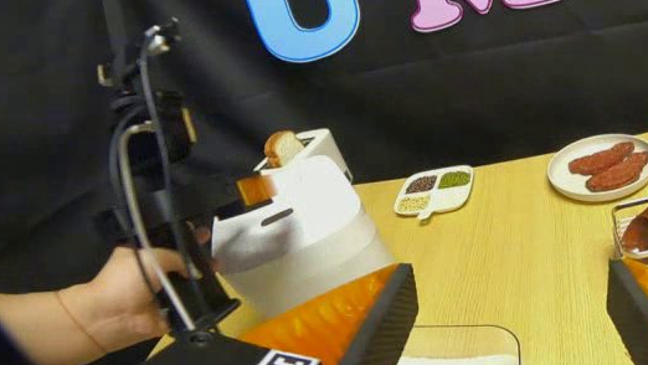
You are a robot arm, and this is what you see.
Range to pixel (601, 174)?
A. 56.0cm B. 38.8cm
A. 56.0cm
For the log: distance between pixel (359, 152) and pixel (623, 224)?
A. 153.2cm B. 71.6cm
B. 71.6cm
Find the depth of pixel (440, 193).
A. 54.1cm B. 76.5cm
B. 76.5cm
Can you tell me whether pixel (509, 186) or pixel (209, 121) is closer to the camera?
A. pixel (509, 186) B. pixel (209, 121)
A. pixel (509, 186)
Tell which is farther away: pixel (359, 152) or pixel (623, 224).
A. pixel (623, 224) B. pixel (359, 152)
B. pixel (359, 152)
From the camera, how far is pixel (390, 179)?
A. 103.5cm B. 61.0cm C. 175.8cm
A. 103.5cm
